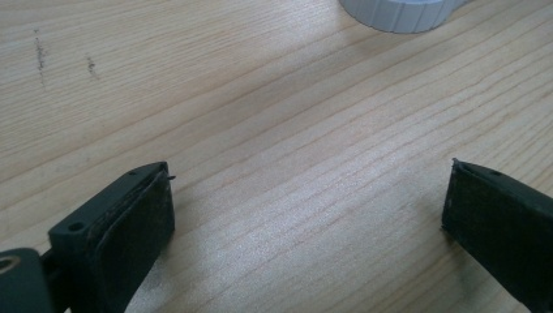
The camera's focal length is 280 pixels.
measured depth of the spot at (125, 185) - 6.9 centimetres
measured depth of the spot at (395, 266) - 8.9 centimetres
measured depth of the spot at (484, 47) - 13.1 centimetres
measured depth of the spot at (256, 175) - 10.4 centimetres
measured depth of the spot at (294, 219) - 9.6 centimetres
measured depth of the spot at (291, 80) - 12.4 centimetres
